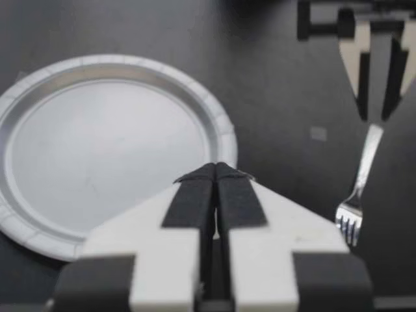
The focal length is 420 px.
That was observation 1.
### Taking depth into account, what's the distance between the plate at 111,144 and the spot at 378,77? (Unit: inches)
14 inches

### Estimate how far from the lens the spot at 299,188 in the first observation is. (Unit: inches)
17 inches

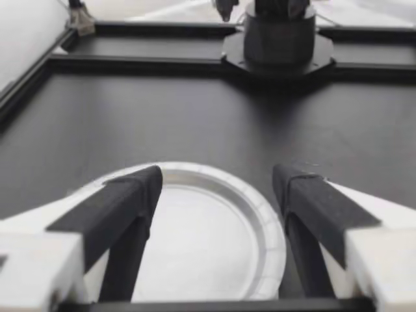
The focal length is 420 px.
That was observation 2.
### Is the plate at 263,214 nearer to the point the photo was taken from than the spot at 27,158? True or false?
True

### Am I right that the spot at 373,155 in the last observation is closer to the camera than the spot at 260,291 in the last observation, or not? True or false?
False

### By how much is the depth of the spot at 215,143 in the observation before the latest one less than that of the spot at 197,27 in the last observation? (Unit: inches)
16 inches

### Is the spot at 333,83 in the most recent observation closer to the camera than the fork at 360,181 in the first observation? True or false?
False

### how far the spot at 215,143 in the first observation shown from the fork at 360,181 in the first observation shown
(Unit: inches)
6 inches

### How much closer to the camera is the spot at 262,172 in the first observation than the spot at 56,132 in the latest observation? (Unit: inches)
6 inches

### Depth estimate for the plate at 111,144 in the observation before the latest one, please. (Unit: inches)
17 inches

